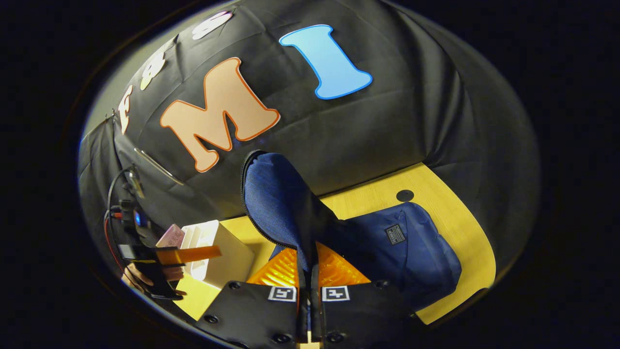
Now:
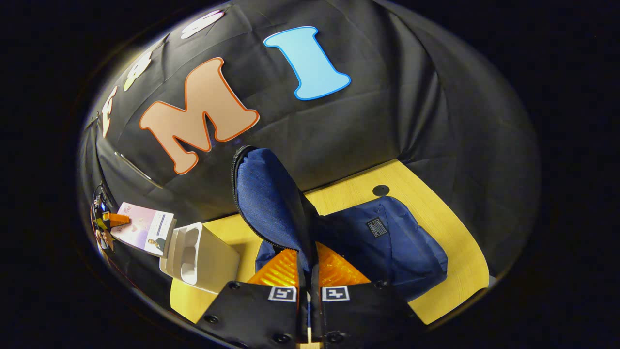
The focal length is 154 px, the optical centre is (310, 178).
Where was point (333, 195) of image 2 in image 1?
[355, 198]
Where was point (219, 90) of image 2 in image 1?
[238, 89]
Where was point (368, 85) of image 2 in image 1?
[390, 84]
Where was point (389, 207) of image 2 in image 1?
[411, 214]
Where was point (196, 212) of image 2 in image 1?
[216, 209]
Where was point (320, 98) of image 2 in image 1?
[342, 97]
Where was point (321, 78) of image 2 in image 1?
[342, 76]
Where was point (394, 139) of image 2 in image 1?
[420, 142]
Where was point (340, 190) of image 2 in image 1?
[362, 194]
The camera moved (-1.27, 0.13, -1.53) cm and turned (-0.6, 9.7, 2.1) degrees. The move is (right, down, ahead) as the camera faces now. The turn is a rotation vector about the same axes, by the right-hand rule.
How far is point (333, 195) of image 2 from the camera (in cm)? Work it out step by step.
In image 1: (355, 198)
Lens distortion: small
Corrected for the turn = (355, 198) rotated by (0.6, -9.7, -2.1) degrees = (328, 195)
Shift in x = 328 - 333 = -5 px, too small to triangulate
Depth ≈ 51.4 cm
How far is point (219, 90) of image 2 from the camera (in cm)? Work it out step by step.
In image 1: (238, 89)
Lens distortion: too large to triangulate
Depth ≈ 29.9 cm
